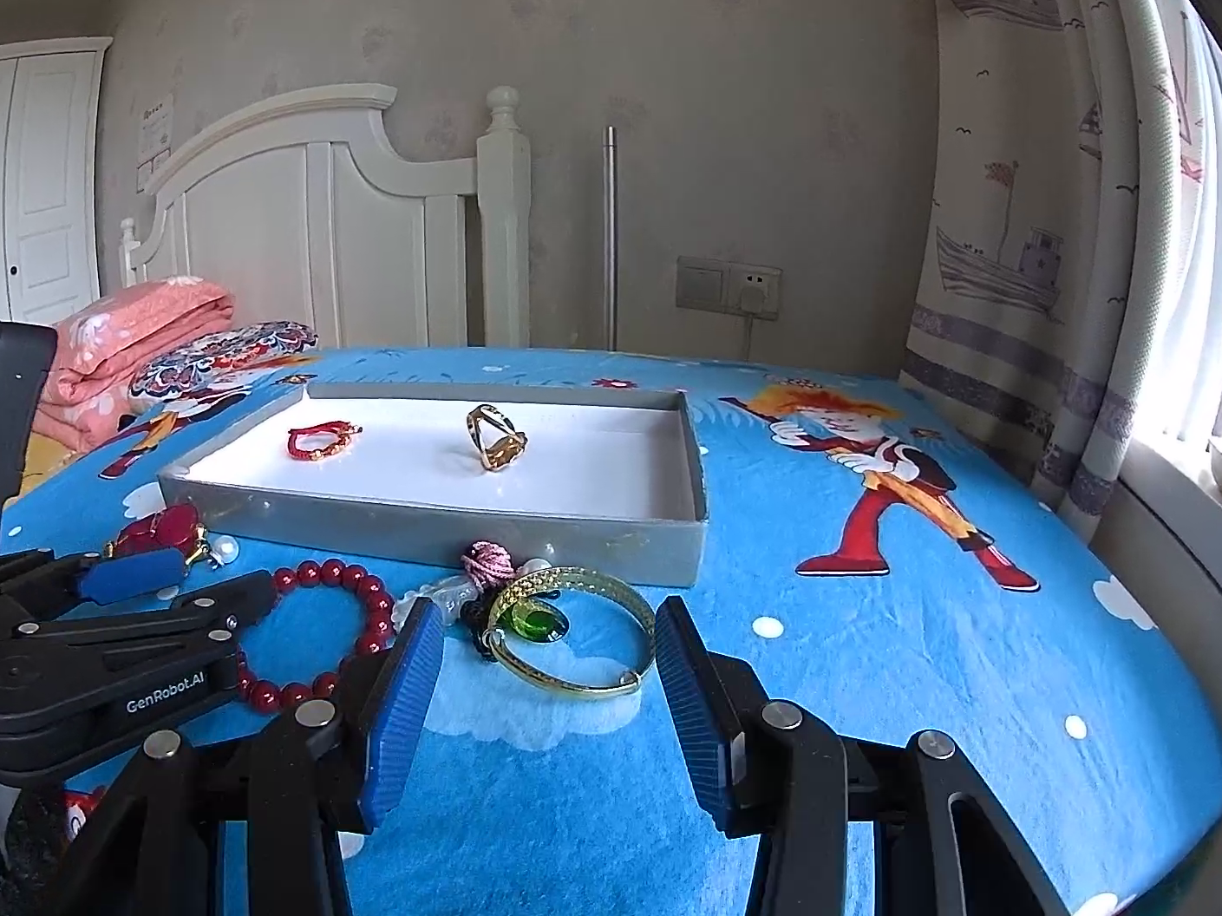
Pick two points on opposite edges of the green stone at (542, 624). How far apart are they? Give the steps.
Actual size ~ 2.2 cm
Opposite edges: (510, 608), (564, 635)
Size in pixels = sqrt((564 - 510)**2 + (635 - 608)**2) = 60 px
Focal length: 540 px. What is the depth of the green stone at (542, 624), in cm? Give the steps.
Distance from the camera = focal length * actual size / size in pixels = 540 * 2.2 / 60 = 19.8 cm
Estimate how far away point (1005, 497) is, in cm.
28.0
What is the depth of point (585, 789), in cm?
13.4
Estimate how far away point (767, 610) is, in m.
0.202
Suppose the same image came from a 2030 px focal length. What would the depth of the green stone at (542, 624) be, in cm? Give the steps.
Distance from the camera = focal length * actual size / size in pixels = 2030 * 2.2 / 60 = 74.4 cm
